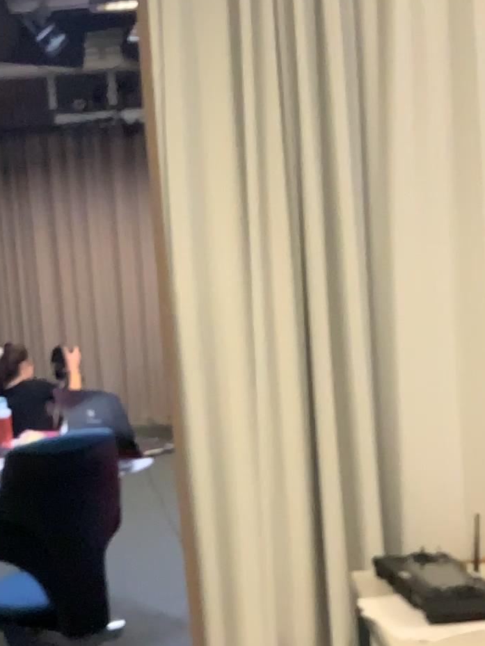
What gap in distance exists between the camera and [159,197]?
2.59m

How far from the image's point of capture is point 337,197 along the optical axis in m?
2.64

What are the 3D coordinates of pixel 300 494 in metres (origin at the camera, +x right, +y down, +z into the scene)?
(0.14, 0.41, 2.67)

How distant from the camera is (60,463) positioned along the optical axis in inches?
118

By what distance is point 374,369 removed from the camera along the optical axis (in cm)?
267

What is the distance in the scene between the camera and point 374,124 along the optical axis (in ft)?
8.69

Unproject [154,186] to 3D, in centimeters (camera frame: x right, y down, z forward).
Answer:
(-21, -32, 261)

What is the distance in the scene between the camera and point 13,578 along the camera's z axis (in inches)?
124

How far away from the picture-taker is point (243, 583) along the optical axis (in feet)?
8.82

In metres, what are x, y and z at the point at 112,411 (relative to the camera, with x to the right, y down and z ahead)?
(-0.40, 0.27, 3.45)

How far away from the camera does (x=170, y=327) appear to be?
2.60 metres

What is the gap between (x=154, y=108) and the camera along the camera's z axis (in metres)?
2.59

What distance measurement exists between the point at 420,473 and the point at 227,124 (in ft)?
3.10
